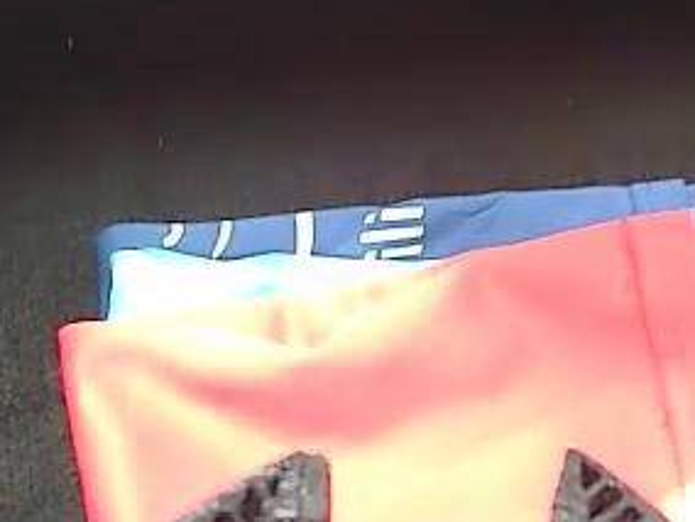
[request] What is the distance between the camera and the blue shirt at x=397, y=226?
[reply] About 0.333 m
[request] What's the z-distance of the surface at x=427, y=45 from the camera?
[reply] About 0.386 m
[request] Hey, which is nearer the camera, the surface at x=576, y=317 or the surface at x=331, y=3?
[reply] The surface at x=576, y=317
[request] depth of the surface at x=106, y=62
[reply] About 0.369 m
